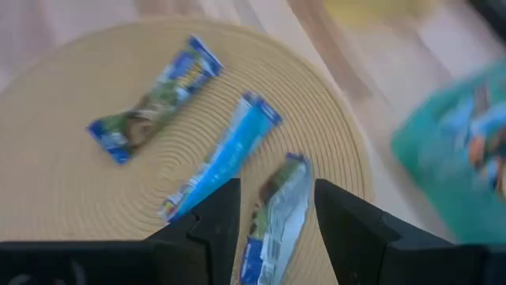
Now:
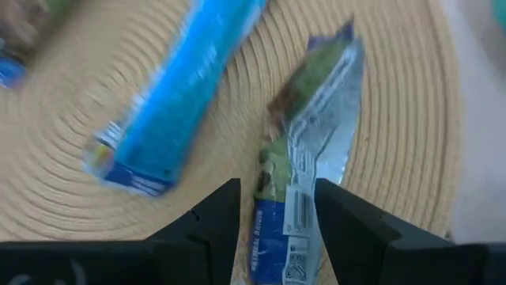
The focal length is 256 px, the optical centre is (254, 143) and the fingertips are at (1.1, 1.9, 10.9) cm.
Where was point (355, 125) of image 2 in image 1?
[306, 208]
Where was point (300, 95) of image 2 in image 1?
[276, 185]
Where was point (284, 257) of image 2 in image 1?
[259, 271]
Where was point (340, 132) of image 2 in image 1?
[299, 208]
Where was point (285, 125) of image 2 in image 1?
[267, 200]
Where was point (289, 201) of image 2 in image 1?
[265, 241]
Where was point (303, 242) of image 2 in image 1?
[271, 266]
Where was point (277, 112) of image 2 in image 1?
[263, 192]
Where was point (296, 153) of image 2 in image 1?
[272, 216]
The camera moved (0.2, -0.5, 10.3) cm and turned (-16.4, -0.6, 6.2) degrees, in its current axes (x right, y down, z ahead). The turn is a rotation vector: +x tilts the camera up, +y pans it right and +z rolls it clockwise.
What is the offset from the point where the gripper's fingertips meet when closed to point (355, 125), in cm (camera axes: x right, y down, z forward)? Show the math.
In image 1: (306, 208)
Lens distortion: small
Corrected for the turn = (306, 208) rotated by (16.4, 0.6, -6.2) degrees = (310, 128)
Shift in x = 310 - 355 = -45 px
Pixels from centre = 310 - 254 = 56 px
Depth = (focal length × move right - pixels from centre × move ahead) / shift = (256 × 0.2 - 56 × 10.3) / (-45) = (51.2 - 576.8) / (-45) = -525.6 / (-45) = 11.7 cm
Right of the camera = (x - centre x) × depth / focal length = (355 - 254) × 11.7 / 256 = 4.6 cm
Down from the camera = (y - centre y) × depth / focal length = (125 - 143) × 11.7 / 256 = -0.8 cm
Offset = (right, down, depth) - fingertips = (4.6, -0.8, 11.7) - (1.1, 1.9, 10.9) = (3.5, -2.7, 0.8) cm
If I closed now, would that point be between the fingertips? no
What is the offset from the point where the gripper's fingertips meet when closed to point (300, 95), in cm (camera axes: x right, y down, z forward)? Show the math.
In image 1: (276, 185)
Lens distortion: small
Corrected for the turn = (276, 185) rotated by (16.4, 0.6, -6.2) degrees = (279, 109)
Shift in x = 279 - 300 = -21 px
Pixels from centre = 279 - 254 = 25 px
Depth = (focal length × move right - pixels from centre × move ahead) / shift = (256 × 0.2 - 25 × 10.3) / (-21) = (51.2 - 257.5) / (-21) = -206.3 / (-21) = 9.8 cm
Right of the camera = (x - centre x) × depth / focal length = (300 - 254) × 9.8 / 256 = 1.8 cm
Down from the camera = (y - centre y) × depth / focal length = (95 - 143) × 9.8 / 256 = -1.8 cm
Offset = (right, down, depth) - fingertips = (1.8, -1.8, 9.8) - (1.1, 1.9, 10.9) = (0.7, -3.7, -1.1) cm
If I closed now, would that point be between the fingertips? no
